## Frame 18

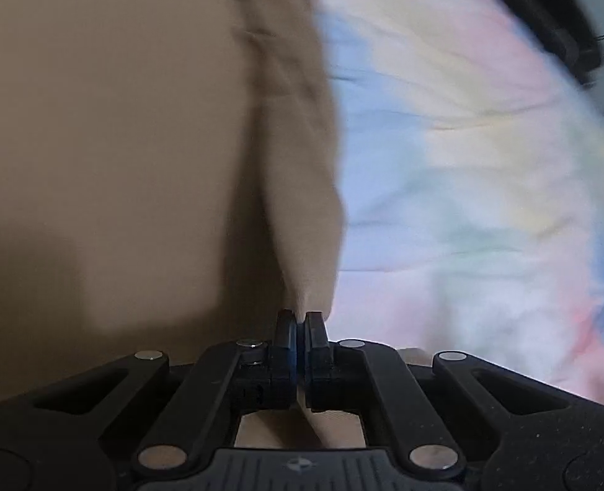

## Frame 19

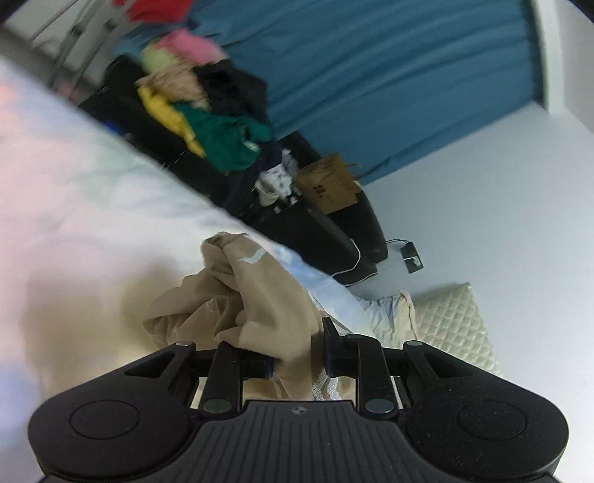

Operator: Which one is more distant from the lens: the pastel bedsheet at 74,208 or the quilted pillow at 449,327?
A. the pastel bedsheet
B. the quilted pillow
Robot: B
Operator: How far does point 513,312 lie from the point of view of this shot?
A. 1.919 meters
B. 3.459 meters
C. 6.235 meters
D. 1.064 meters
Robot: D
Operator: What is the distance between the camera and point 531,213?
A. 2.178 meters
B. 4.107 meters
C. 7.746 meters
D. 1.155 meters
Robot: D
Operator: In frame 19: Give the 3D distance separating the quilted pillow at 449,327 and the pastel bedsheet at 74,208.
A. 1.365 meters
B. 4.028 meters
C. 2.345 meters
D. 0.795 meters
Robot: A
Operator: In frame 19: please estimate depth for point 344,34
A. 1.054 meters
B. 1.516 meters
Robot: A
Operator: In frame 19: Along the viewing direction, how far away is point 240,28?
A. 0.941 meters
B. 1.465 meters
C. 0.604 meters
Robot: A
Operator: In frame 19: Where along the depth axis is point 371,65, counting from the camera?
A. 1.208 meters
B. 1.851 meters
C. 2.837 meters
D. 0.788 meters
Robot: A
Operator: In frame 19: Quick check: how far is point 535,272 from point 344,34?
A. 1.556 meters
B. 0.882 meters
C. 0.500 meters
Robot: A
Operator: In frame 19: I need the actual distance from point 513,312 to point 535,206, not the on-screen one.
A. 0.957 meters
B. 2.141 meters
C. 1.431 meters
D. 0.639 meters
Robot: D
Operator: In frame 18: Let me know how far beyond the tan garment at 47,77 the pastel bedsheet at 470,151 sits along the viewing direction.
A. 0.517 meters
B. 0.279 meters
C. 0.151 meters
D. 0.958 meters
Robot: B
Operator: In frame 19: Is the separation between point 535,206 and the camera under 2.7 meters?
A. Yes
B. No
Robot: A
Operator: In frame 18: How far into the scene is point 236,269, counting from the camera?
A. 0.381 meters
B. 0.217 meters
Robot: B
